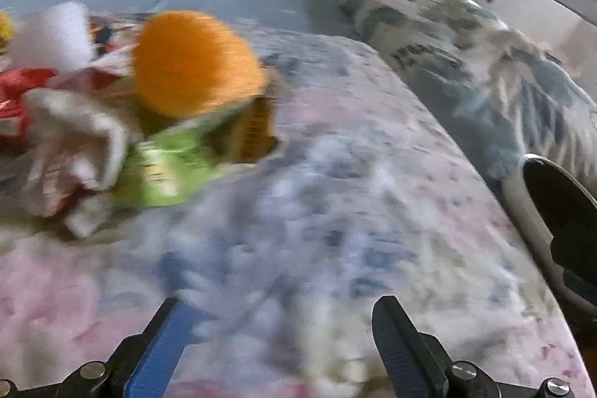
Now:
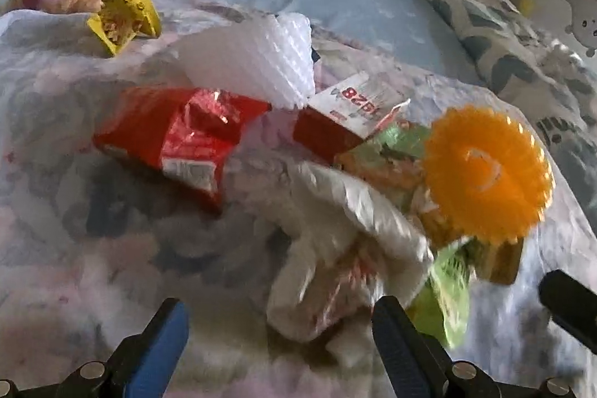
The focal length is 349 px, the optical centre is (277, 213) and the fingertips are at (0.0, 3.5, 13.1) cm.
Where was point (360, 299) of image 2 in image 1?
[70, 173]
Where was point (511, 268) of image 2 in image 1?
[258, 147]
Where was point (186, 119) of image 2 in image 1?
out of view
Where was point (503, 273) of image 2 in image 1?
[248, 153]
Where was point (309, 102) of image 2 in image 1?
[94, 64]
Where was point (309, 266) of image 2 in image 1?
[38, 158]
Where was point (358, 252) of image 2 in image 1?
[69, 140]
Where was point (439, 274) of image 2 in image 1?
[165, 156]
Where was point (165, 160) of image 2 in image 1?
out of view
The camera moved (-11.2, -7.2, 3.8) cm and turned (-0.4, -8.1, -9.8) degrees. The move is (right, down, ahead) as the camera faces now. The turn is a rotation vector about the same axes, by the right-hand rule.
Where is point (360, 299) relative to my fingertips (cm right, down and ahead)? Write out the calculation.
In image 1: (70, 173)
Lens distortion: too large to triangulate
Depth by eye ~ 13.2 cm
Right of the camera ~ 3.3 cm
Down from the camera ~ 3.4 cm
Offset = (right, down, depth) - fingertips = (3.3, 3.4, 13.2) - (0.0, 3.5, 13.1) = (3.3, -0.1, 0.1) cm
Would closing now pinch that exact spot? maybe
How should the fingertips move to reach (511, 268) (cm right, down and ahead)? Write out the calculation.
In image 1: (258, 147)
Lens distortion: too large to triangulate
Depth by eye ~ 17.0 cm
Right of the camera ~ 13.8 cm
Down from the camera ~ 3.2 cm
Offset = (right, down, depth) - fingertips = (13.8, 3.2, 17.0) - (0.0, 3.5, 13.1) = (13.8, -0.3, 3.9) cm
Would closing now pinch that exact spot? no
